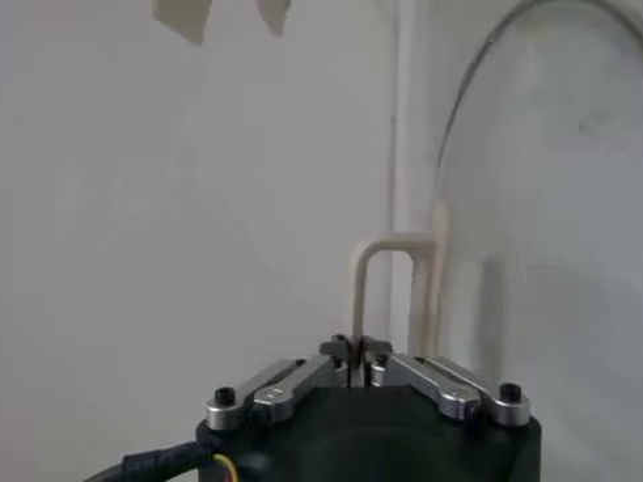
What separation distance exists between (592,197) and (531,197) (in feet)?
0.146

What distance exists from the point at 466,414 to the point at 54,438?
2.538ft

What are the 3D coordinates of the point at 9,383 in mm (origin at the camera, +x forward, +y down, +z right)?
(679, 223, -489)

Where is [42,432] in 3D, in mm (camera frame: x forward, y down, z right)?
(695, 309, -450)

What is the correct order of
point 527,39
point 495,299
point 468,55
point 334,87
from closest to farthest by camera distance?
point 527,39, point 495,299, point 468,55, point 334,87

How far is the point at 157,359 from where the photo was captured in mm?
669

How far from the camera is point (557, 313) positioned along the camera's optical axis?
0.172 metres

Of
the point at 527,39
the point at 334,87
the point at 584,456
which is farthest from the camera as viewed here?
the point at 334,87

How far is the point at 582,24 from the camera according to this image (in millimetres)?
156

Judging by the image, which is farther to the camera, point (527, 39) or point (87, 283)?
point (87, 283)

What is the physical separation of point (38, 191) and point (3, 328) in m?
0.222

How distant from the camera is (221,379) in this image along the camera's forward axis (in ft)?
2.201

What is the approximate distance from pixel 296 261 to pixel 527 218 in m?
0.460

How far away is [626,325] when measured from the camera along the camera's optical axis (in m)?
0.132

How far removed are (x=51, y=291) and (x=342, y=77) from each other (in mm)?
532

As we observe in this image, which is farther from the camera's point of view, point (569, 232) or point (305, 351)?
point (305, 351)

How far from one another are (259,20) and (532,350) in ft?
1.817

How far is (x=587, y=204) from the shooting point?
0.152 meters

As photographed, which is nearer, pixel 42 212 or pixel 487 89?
pixel 487 89

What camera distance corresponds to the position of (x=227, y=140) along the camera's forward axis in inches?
24.13

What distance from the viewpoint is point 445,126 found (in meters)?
0.343

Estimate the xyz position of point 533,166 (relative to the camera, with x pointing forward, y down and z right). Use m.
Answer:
(0.191, -0.033, 0.096)

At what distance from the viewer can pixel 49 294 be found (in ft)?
2.142
